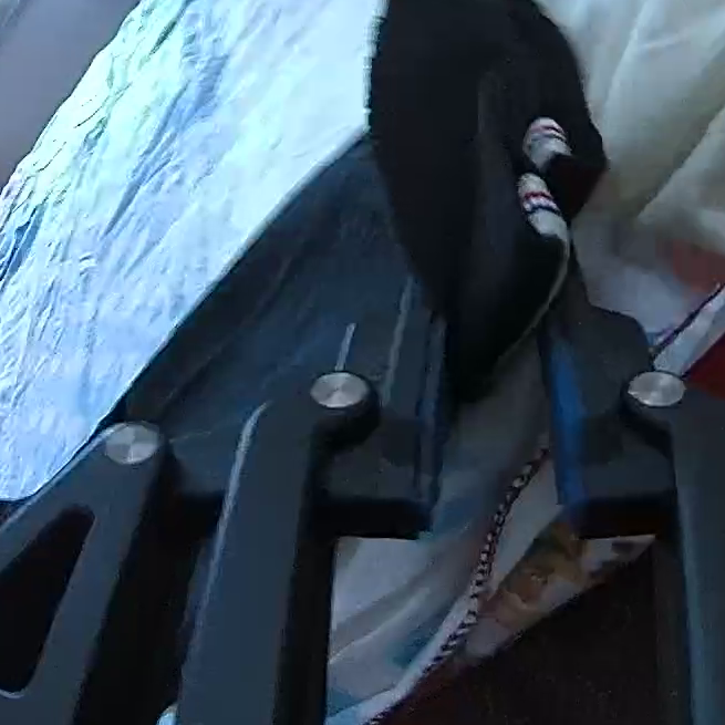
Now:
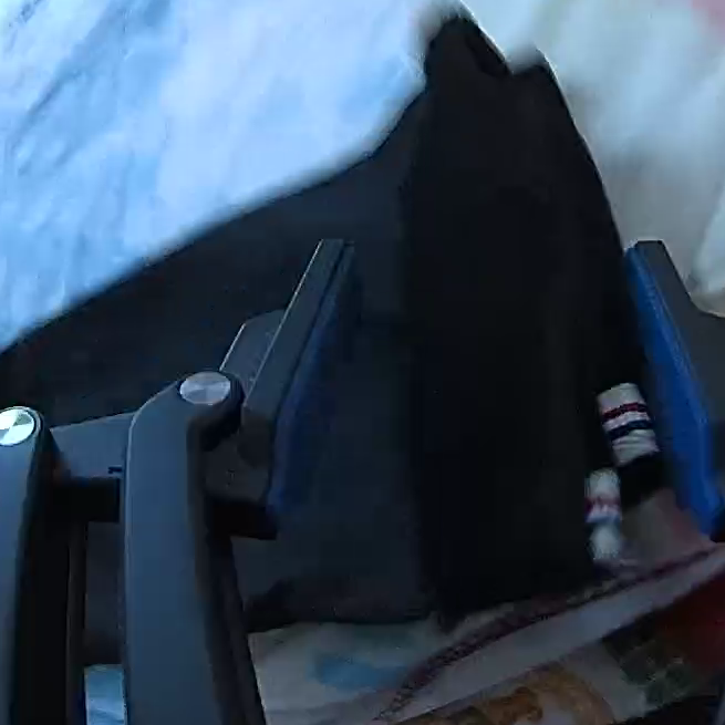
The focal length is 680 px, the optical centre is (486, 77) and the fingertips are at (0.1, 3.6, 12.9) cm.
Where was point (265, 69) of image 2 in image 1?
[306, 101]
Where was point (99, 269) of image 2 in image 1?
[189, 304]
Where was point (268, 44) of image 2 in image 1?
[306, 84]
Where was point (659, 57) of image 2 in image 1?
out of view
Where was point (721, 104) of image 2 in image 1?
out of view
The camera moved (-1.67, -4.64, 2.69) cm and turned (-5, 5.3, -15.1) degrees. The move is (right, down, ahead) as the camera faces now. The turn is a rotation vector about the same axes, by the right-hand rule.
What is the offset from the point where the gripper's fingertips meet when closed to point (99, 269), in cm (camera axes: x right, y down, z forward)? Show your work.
Same point in image 1: (189, 304)
Lens distortion: too large to triangulate
Depth ≈ 28.9 cm
Right of the camera ≈ -19.3 cm
Down from the camera ≈ 9.6 cm
Offset = (right, down, depth) − fingertips = (-19.3, 9.6, 28.9) − (0.1, 3.6, 12.9) = (-19.4, 6.0, 16.0) cm
If I closed now, would that point be between the fingertips? no
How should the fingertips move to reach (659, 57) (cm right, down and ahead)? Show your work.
Same point in image 1: out of view, so can't triangulate
Depth ≈ 17.7 cm
Right of the camera = (x − centre x) × depth ÷ focal length = (659 − 486) × 17.7 ÷ 680 = 4.5 cm
Down from the camera = (y − centre y) × depth ÷ focal length = (57 − 77) × 17.7 ÷ 680 = -0.5 cm
Offset = (right, down, depth) − fingertips = (4.5, -0.5, 17.7) − (0.1, 3.6, 12.9) = (4.4, -4.1, 4.8) cm
If I closed now, would that point be between the fingertips? no
